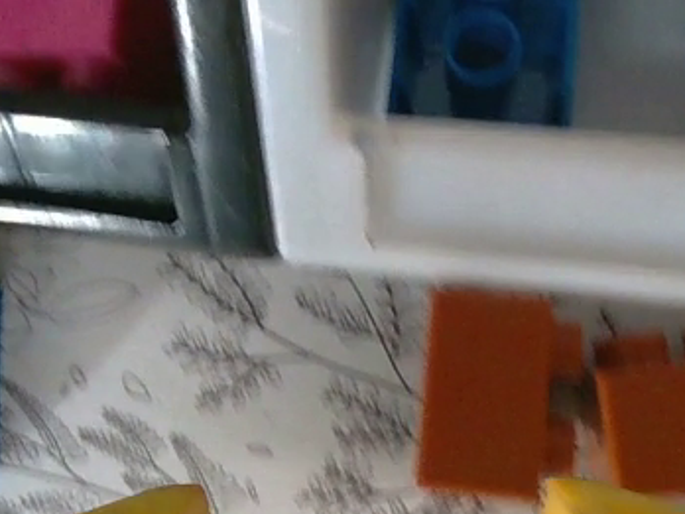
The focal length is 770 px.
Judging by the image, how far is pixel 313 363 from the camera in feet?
0.511

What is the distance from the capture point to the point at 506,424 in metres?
0.118

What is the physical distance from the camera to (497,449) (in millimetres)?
117

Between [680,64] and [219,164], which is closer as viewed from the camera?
[219,164]

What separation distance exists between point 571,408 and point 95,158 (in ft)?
0.285

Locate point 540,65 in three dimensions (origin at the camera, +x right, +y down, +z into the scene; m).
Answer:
(0.036, -0.035, 0.138)

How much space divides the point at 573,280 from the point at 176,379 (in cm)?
8.5

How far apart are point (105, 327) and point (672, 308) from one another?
0.377ft

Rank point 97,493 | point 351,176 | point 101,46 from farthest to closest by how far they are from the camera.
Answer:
point 97,493, point 101,46, point 351,176

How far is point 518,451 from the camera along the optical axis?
0.383 ft

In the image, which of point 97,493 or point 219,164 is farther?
point 97,493

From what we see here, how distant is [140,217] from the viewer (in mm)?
130

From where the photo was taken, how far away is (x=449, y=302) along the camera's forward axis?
122 mm

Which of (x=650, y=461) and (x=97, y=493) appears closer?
(x=650, y=461)

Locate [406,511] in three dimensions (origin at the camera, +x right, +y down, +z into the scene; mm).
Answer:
(12, 49, 149)

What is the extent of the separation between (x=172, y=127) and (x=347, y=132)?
1.14 inches

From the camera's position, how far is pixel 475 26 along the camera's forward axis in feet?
0.434

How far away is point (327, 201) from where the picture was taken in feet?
0.383

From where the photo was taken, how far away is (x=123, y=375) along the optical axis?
0.533 feet

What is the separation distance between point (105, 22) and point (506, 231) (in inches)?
3.13

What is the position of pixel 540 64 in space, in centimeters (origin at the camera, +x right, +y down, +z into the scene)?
(3.6, -3.5, 13.8)

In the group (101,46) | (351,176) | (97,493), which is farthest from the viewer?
(97,493)
